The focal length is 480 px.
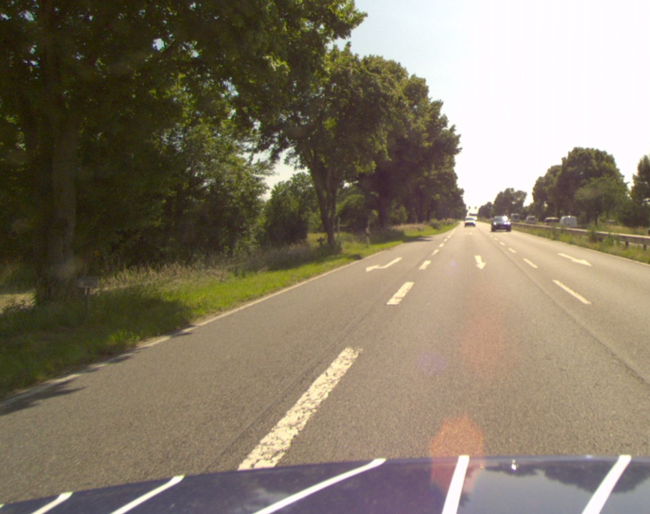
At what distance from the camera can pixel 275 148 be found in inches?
865

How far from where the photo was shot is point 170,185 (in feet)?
36.4

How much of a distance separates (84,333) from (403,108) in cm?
1721

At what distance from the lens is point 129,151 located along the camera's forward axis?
10721 mm

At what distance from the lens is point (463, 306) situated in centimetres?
860

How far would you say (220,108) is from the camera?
564 inches

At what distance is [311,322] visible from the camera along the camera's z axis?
8373 mm

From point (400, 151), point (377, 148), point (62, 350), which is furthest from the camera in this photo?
point (400, 151)

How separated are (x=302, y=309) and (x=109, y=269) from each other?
4.27 m

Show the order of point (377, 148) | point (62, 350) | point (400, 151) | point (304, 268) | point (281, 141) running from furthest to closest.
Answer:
point (400, 151) > point (377, 148) > point (281, 141) > point (304, 268) > point (62, 350)

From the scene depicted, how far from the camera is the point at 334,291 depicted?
11.7 meters

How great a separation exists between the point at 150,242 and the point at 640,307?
21.5 meters

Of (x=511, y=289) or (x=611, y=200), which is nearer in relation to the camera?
(x=511, y=289)

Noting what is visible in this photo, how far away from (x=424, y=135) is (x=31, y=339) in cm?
3039

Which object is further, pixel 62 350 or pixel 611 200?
pixel 611 200

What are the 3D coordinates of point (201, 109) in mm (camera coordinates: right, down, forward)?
(-3085, -4015, 14071)

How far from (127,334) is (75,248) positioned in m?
3.15

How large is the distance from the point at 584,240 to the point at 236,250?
61.7ft

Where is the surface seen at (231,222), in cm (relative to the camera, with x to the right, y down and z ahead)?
(-477, -203, 2969)

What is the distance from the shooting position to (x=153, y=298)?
1149cm

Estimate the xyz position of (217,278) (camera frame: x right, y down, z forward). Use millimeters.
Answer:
(-2947, 610, 16178)

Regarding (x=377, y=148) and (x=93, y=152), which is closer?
(x=93, y=152)

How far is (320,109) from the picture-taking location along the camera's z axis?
67.7 ft
